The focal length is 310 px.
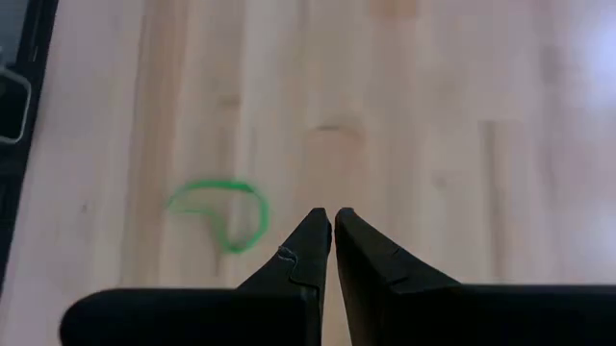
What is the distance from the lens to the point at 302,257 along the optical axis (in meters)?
0.070

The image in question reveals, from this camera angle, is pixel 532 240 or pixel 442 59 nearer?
pixel 532 240

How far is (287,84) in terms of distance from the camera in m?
0.227

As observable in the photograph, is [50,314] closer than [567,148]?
Yes

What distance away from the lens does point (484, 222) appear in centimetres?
21.6

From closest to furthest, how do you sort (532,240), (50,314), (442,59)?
(50,314) → (532,240) → (442,59)

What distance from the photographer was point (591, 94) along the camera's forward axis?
0.237 metres

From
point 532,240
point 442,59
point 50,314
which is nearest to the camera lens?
point 50,314

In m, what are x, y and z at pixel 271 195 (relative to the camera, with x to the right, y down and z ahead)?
(-0.023, 0.017, 0.212)

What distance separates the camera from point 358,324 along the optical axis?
0.259ft

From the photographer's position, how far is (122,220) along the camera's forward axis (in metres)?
0.205

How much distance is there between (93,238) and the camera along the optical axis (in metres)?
0.202

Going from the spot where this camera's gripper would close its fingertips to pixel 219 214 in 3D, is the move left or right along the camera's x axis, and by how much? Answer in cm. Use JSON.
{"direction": "left", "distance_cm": 6.8}

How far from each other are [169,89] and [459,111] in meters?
0.210

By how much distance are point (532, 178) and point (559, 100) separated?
0.219 ft

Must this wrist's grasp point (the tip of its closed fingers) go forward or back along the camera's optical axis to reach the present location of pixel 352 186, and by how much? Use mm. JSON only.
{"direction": "forward", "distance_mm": 107}

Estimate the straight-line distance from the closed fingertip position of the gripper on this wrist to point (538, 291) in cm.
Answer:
7.5

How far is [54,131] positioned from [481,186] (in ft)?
0.981

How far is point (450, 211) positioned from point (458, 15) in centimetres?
15.4

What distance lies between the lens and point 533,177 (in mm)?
223

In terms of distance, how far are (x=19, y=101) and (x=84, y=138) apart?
0.046 meters

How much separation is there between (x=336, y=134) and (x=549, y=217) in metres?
0.161

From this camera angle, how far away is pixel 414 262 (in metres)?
0.068

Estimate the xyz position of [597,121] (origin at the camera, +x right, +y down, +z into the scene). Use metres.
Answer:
(0.219, -0.037, 0.233)

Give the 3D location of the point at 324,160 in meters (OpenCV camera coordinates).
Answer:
(0.013, -0.007, 0.218)

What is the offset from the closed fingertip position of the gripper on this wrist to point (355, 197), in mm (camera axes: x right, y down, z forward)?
(23, 0, 106)

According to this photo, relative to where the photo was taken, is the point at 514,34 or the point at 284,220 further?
the point at 514,34
